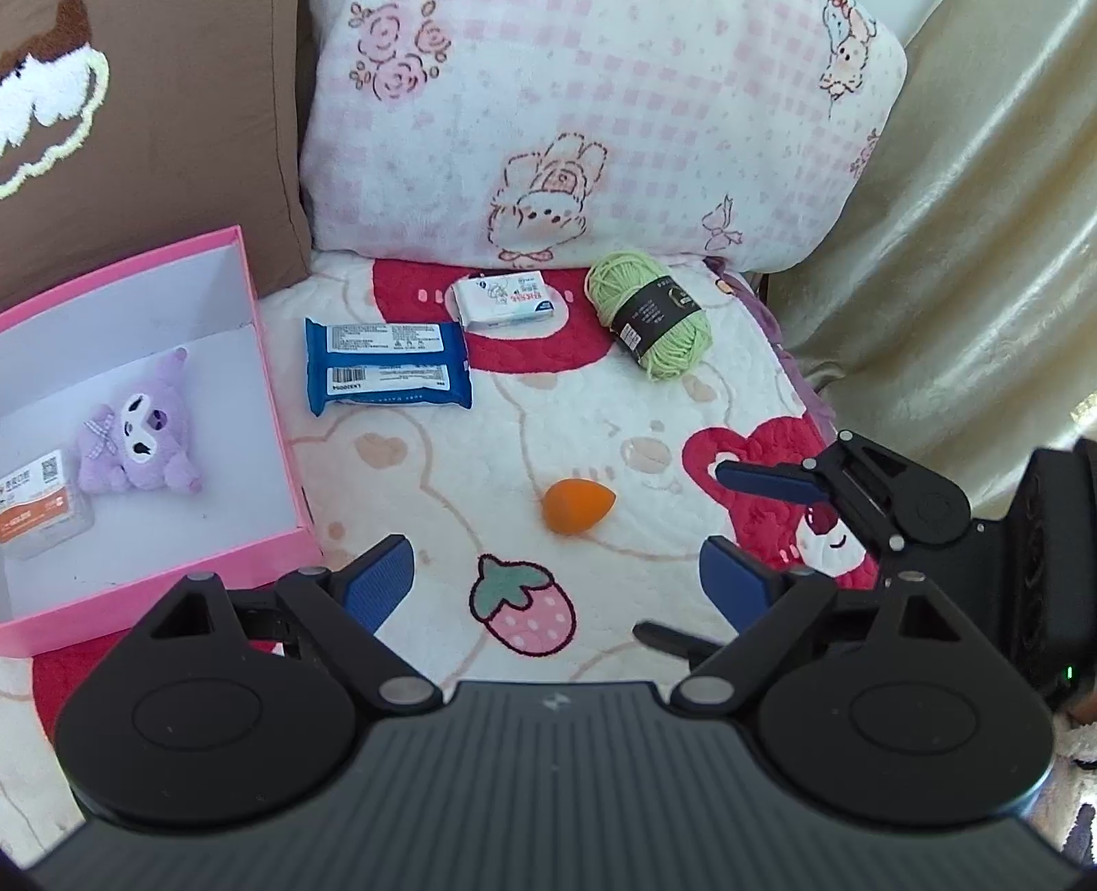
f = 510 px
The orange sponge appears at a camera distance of 13.9 in.
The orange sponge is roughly 2.0 in across.
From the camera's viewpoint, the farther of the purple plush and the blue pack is the blue pack.
